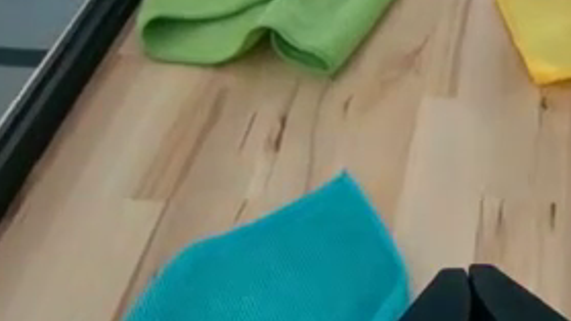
Query: So how much further back is pixel column 438, row 17 than pixel column 312, row 195, then?
Result: approx. 0.073 m
Query: Say whether pixel column 123, row 31 sits closer to the lens than pixel column 565, row 35 does. Return a boolean.
Result: false
Query: Where along the depth axis is pixel column 308, row 217, counting from the camera?
Result: approx. 0.355 m
